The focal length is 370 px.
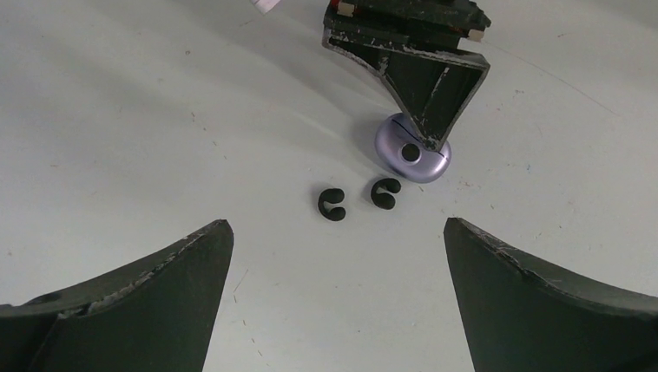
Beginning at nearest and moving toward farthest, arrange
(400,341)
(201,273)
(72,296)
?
1. (72,296)
2. (201,273)
3. (400,341)

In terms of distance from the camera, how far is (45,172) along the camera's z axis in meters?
0.311

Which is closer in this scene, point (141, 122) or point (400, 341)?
point (400, 341)

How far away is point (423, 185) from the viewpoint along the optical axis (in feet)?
1.029

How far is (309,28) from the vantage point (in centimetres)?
33.1

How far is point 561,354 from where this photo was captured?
70 mm

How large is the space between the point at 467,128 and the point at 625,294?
0.869ft

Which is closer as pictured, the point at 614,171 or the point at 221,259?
the point at 221,259

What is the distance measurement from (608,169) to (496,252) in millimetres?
295

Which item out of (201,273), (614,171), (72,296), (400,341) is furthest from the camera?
(614,171)

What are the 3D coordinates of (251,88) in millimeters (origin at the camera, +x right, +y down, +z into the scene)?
(-67, -84, 323)

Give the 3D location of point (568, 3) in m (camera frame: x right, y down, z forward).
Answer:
(0.225, -0.171, 0.337)

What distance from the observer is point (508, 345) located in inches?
3.66

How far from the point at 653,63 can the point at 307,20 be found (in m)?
0.321

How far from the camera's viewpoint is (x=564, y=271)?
3.56 inches

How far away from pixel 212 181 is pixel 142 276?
0.229 metres

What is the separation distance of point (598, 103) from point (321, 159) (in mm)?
255

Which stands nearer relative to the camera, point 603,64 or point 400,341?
point 400,341

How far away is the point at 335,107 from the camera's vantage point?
1.055 ft

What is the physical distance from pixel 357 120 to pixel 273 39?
10.4cm

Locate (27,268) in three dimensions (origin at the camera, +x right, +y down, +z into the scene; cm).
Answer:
(-23.8, 6.5, 30.1)

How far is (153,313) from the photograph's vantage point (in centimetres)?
9.0

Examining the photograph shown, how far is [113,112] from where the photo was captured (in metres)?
0.319
